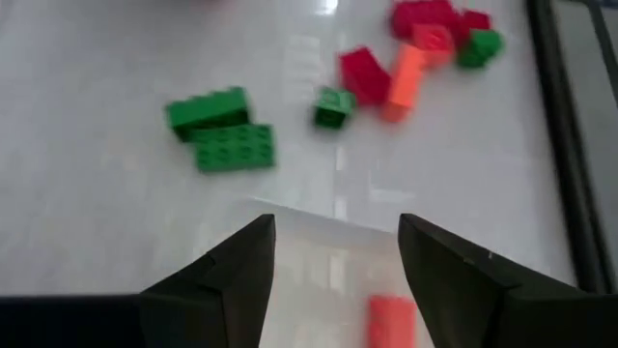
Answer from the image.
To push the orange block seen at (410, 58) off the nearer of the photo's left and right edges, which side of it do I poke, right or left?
left
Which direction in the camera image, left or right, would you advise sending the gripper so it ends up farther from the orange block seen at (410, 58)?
left
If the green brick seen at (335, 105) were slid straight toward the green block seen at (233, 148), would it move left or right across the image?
left
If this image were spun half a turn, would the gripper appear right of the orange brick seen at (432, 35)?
yes
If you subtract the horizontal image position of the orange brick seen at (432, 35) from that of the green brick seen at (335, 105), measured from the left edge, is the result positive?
no
